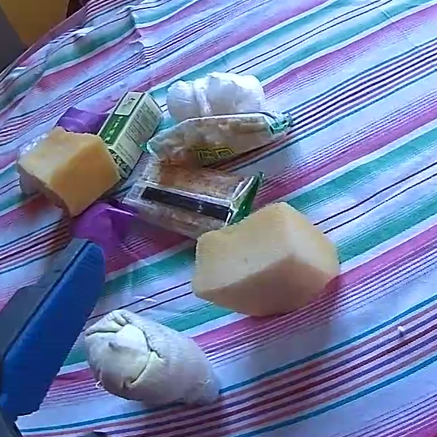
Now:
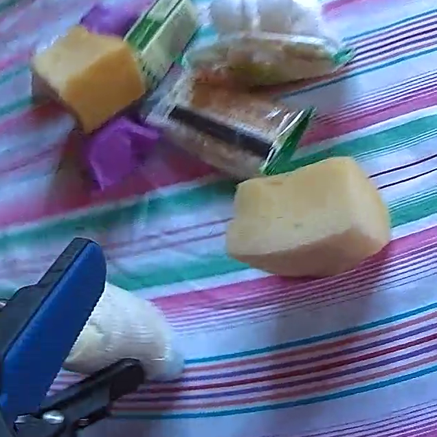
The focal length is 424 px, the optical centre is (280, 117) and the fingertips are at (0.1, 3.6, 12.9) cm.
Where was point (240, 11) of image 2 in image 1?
[192, 100]
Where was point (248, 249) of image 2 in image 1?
[210, 286]
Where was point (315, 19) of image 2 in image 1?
[257, 98]
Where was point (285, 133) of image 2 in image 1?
[240, 198]
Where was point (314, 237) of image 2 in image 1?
[259, 267]
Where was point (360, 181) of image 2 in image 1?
[304, 225]
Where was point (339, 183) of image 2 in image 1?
[277, 223]
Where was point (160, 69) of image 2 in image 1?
[130, 159]
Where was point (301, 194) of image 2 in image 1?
[248, 236]
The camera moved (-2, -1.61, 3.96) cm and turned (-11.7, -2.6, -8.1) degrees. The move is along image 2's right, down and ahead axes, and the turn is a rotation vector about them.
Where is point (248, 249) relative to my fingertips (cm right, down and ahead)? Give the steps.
Same point in image 1: (210, 286)
Lens distortion: too large to triangulate
Depth by eye ~ 16.0 cm
Right of the camera ~ -1.3 cm
Down from the camera ~ 5.2 cm
From the fingertips = (right, down, depth) - fingertips = (-1.3, 5.2, 16.0) - (0.1, 3.6, 12.9) = (-1.4, 1.6, 3.1) cm
Between the fingers? no
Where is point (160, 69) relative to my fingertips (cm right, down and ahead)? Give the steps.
Same point in image 1: (130, 159)
Lens distortion: too large to triangulate
Depth by eye ~ 30.3 cm
Right of the camera ~ -8.9 cm
Down from the camera ~ -3.6 cm
From the fingertips = (right, down, depth) - fingertips = (-8.9, -3.6, 30.3) - (0.1, 3.6, 12.9) = (-9.0, -7.2, 17.4) cm
Between the fingers? no
